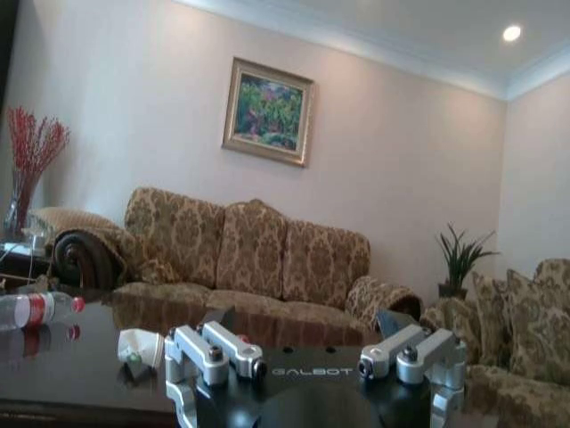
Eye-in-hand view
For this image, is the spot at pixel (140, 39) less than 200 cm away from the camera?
no
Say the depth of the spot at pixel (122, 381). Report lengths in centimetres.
61.0 cm
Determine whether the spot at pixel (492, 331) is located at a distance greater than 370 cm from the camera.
no
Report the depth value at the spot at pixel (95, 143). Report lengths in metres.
2.529 m
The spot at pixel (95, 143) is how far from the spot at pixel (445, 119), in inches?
135.9 in
